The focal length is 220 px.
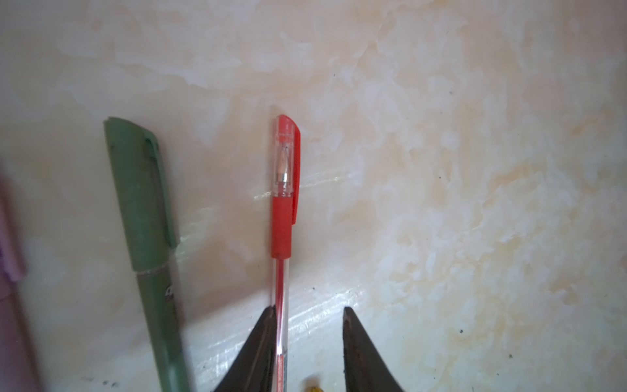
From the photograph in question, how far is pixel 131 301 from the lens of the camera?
9.9cm

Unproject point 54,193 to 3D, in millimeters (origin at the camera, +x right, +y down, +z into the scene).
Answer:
(-104, 1, 89)

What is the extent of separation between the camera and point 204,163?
10.6 centimetres

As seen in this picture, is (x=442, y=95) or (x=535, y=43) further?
(x=535, y=43)

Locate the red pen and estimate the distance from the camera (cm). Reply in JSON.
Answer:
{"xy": [281, 271], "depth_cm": 11.9}

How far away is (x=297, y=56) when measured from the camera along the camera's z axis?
11.8 cm

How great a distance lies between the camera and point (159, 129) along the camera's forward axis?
0.327 feet

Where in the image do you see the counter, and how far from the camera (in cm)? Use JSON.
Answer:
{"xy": [475, 203], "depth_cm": 16.4}

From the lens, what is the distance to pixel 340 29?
125 millimetres

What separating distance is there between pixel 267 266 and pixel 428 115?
0.14 meters

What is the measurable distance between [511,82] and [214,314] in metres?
0.26

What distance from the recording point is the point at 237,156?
11.0 cm

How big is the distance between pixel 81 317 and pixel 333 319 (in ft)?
0.39

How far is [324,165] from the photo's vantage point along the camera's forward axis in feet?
0.41

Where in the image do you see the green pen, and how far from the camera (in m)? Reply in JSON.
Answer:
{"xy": [149, 271], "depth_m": 0.091}

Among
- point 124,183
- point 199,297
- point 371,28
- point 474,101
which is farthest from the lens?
point 474,101

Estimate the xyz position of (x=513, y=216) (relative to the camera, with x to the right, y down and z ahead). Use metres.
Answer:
(0.167, 0.019, 0.178)

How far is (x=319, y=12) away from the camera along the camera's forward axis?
4.75 inches

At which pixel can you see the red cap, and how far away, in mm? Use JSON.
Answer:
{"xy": [287, 159], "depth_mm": 111}

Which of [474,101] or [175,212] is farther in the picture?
[474,101]

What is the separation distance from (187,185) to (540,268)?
28.2 cm
